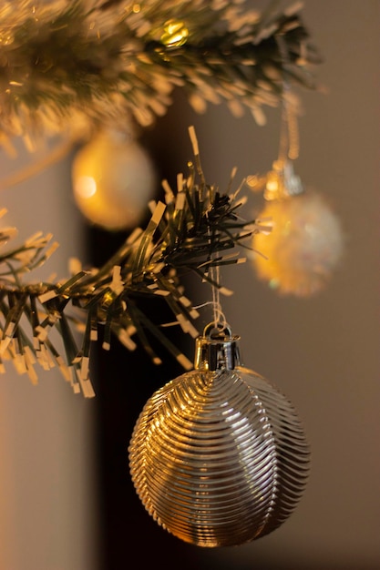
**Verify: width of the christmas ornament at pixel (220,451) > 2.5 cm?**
Yep.

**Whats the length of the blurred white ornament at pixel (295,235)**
7.0 cm.

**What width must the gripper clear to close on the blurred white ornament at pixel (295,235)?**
4.6 cm.

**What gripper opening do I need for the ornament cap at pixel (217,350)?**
1.5 cm.

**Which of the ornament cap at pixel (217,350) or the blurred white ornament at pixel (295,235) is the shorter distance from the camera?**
The ornament cap.

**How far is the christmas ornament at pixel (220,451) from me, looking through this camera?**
30.4 cm.

